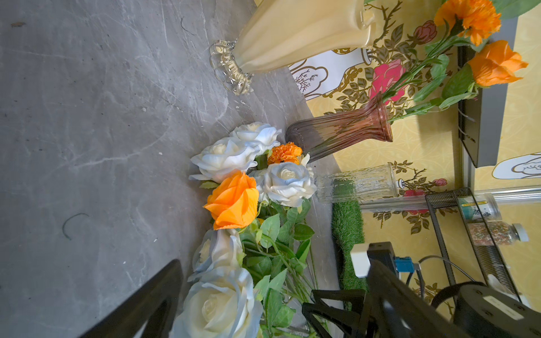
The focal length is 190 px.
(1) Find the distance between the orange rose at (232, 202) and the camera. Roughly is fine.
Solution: 0.20 metres
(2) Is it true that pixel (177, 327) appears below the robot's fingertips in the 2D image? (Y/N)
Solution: Y
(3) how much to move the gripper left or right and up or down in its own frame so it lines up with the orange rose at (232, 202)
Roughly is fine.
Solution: 0.04 metres left / 0.04 metres down
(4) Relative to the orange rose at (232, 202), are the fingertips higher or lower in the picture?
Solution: lower
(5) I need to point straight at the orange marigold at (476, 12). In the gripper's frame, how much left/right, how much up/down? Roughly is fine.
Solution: 0.26 metres right / 0.14 metres up
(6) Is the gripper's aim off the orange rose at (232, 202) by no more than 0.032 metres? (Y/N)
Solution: N
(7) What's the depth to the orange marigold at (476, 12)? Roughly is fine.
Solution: 0.24 metres
